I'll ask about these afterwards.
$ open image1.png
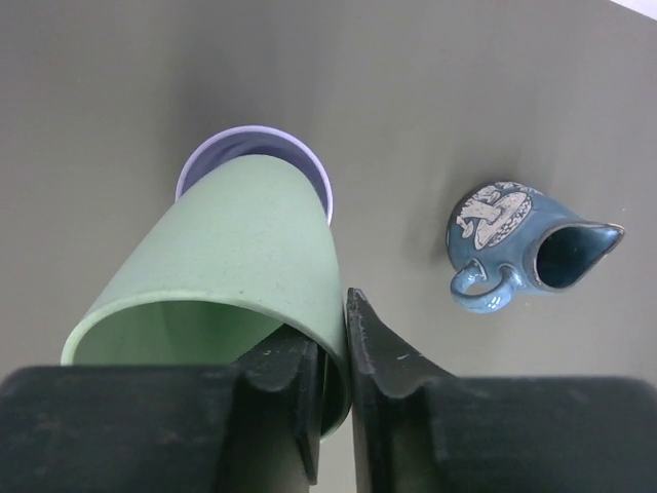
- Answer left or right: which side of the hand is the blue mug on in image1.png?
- Right.
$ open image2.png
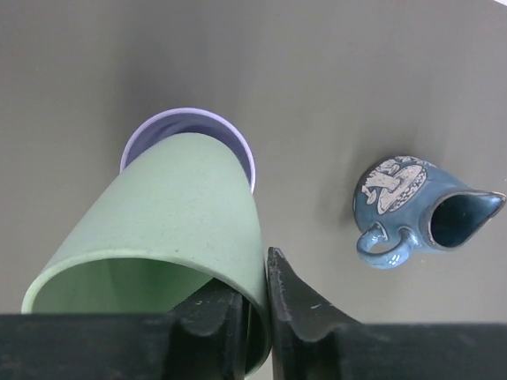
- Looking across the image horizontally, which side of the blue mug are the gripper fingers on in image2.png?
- Left.
